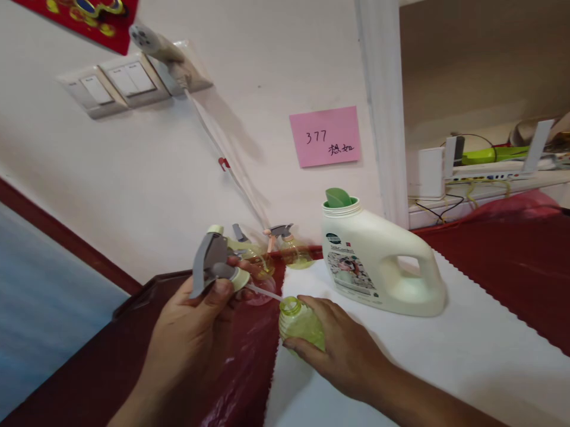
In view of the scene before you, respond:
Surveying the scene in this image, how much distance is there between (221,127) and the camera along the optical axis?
0.402 m

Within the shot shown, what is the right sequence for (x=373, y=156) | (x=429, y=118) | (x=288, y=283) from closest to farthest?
(x=373, y=156), (x=288, y=283), (x=429, y=118)

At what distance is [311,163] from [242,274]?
34.4 cm

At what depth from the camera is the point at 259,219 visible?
518 millimetres

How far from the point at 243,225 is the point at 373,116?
0.456 meters

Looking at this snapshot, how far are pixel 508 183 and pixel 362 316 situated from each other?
60.1 cm

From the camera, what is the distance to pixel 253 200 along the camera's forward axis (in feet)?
1.615

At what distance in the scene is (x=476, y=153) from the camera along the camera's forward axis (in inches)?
24.97

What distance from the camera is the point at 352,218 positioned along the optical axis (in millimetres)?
253

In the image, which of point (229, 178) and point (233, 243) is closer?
point (233, 243)

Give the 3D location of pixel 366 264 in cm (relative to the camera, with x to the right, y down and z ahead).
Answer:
(12.4, 10.2, 27.3)

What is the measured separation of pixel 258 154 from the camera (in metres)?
0.426

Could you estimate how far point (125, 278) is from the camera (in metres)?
0.680

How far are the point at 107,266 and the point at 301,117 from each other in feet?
2.710

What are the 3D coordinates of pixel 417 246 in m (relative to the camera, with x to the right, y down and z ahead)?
(0.178, 0.059, 0.235)

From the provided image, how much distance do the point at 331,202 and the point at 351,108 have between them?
28.4 centimetres

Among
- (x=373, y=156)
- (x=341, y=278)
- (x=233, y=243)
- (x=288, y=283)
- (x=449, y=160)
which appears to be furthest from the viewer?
(x=449, y=160)

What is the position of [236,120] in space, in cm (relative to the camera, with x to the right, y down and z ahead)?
(-9.8, -25.2, 39.4)

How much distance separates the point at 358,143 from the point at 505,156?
0.705m

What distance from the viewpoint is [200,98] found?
1.236 feet

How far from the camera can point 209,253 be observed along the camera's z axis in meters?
0.195

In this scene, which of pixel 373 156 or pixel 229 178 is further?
pixel 229 178

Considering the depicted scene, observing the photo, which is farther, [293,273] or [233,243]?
[293,273]
